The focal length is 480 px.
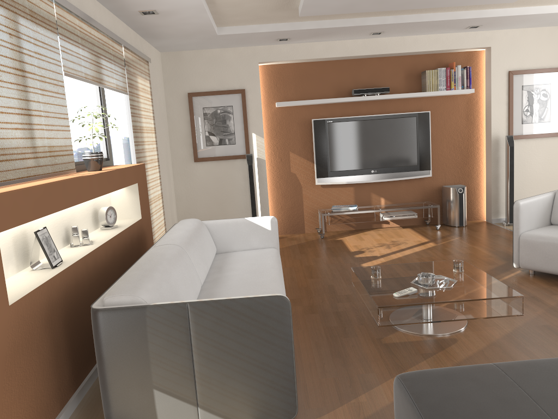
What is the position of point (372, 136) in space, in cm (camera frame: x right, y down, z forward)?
(126, -99, 650)

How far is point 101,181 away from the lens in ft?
10.9

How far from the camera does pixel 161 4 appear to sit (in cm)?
401

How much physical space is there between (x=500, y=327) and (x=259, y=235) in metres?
2.07

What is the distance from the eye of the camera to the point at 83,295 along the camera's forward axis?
2857mm

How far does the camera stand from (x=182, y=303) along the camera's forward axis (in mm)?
2160

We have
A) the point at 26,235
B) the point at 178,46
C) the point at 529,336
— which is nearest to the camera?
the point at 26,235

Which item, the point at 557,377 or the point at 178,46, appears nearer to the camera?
the point at 557,377

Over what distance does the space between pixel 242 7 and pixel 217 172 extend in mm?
2322

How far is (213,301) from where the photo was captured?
2.16m

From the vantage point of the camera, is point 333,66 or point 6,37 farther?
point 333,66

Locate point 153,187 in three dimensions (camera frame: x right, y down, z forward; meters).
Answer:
(-1.33, -0.23, 5.14)

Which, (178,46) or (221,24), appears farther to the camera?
(178,46)

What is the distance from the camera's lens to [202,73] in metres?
6.16

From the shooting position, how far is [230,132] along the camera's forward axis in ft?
20.6

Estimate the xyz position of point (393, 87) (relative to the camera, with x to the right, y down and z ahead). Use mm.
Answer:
(1537, -1647, 6504)

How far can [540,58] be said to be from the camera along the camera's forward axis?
6.26 metres

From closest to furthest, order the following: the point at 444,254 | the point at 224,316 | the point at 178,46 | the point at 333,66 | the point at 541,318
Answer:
the point at 224,316, the point at 541,318, the point at 444,254, the point at 178,46, the point at 333,66

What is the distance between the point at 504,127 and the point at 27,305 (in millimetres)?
6059

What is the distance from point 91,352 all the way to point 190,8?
293 cm

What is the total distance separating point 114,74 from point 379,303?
284 centimetres

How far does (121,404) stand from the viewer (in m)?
2.21

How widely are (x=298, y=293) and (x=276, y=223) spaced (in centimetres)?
65
